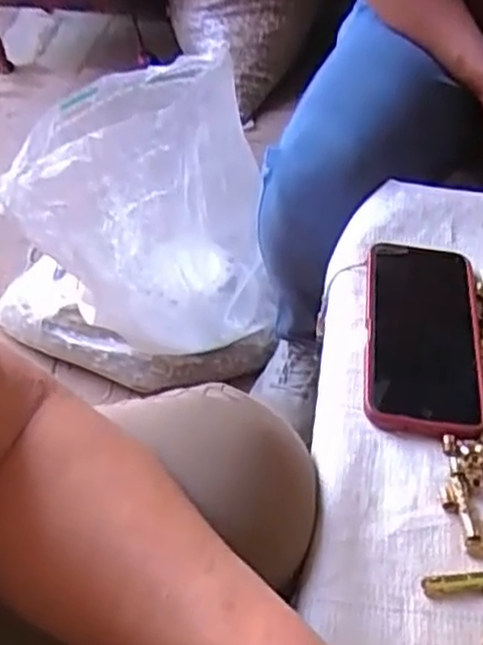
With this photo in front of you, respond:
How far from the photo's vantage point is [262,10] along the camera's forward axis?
1194mm

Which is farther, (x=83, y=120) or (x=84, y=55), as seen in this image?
(x=84, y=55)

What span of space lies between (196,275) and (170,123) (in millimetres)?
208

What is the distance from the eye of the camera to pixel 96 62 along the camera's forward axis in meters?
1.33

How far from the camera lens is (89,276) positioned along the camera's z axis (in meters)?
0.78

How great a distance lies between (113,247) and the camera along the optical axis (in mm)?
745

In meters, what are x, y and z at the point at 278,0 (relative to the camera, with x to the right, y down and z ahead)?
(0.058, -0.506, 1.171)

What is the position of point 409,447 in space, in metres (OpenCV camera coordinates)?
(0.106, 0.079, 0.468)

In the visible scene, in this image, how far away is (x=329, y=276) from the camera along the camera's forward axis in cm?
58.2

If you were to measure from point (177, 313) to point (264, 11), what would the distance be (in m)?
0.59

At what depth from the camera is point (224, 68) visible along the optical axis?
83.2cm

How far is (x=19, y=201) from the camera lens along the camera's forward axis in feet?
2.46

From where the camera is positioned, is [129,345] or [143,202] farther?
[129,345]

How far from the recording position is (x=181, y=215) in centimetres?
78.8

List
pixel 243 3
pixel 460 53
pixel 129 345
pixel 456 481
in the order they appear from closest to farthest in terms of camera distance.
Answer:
1. pixel 456 481
2. pixel 460 53
3. pixel 129 345
4. pixel 243 3

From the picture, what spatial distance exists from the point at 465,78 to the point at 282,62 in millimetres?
596

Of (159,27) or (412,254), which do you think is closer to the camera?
(412,254)

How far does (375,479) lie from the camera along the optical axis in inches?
17.96

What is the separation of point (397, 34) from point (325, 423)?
0.40 metres

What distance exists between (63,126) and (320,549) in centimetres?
60.0

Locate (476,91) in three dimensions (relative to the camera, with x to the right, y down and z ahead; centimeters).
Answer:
(21.9, -21.5, 69.0)

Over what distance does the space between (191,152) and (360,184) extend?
0.20m

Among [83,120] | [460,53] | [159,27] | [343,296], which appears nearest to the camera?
[343,296]
